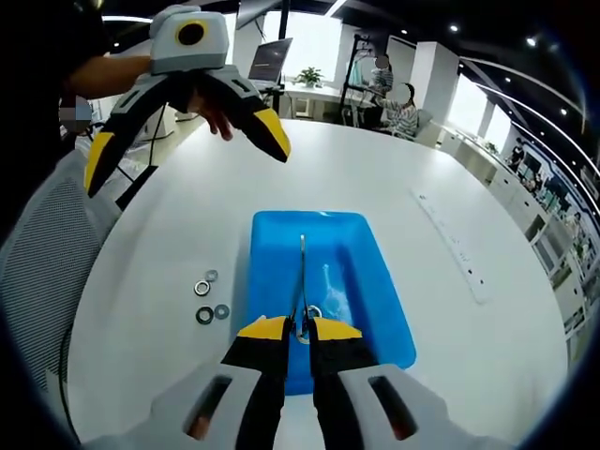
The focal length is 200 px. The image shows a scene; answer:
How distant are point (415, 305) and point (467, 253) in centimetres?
19.1

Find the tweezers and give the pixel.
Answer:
(303, 267)

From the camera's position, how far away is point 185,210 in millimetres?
267

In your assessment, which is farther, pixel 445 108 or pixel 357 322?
pixel 445 108

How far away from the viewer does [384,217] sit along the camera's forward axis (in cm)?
31.0

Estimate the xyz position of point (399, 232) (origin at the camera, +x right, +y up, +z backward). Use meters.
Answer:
(0.157, -0.004, -0.288)

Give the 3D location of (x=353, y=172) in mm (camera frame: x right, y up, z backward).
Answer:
(116, 125, -411)

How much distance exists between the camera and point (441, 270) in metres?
0.239

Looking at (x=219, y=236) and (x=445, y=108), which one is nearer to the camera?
(x=219, y=236)

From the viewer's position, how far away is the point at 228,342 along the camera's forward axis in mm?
152

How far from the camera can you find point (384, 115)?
6.454 ft

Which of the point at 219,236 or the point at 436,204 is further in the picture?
the point at 436,204

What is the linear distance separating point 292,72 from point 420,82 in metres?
2.554

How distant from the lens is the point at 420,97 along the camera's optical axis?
8.920 ft

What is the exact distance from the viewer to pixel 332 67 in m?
2.908

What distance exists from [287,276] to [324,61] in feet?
13.984

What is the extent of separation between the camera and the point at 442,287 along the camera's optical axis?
0.218m

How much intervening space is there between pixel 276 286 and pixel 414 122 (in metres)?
2.145
